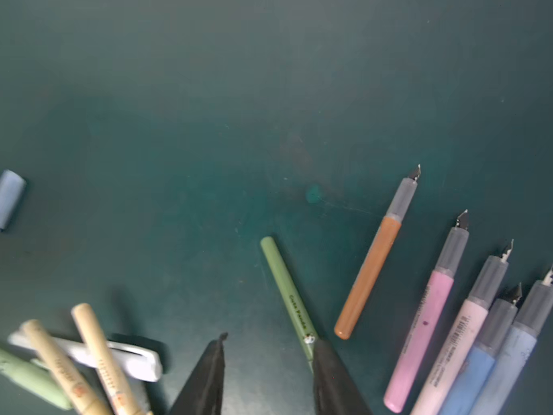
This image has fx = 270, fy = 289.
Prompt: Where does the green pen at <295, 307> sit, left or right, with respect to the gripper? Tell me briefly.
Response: right

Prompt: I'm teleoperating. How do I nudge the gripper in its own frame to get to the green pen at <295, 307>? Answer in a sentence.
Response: It's 0.8 inches right, 2.1 inches down and 2.7 inches forward.

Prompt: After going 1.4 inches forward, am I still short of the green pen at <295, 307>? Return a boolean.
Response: True

